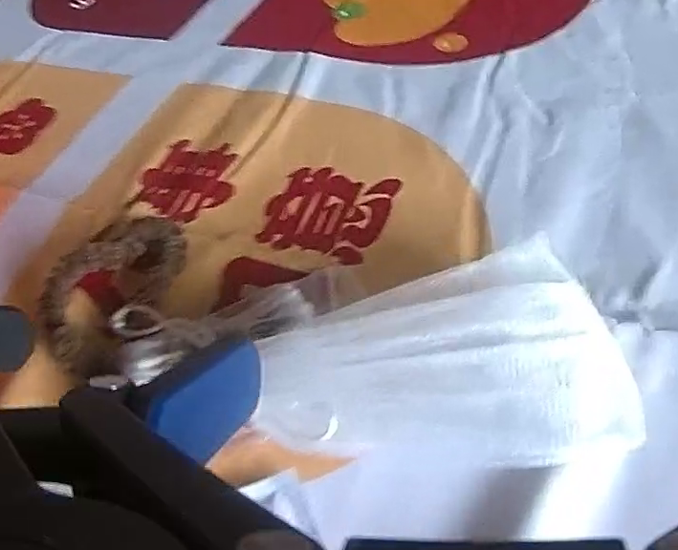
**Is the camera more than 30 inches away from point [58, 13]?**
Nope.

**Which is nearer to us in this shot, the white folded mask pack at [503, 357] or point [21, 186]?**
The white folded mask pack at [503, 357].

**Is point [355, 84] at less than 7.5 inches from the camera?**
Nope.

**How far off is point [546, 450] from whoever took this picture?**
Roughly 8 inches.

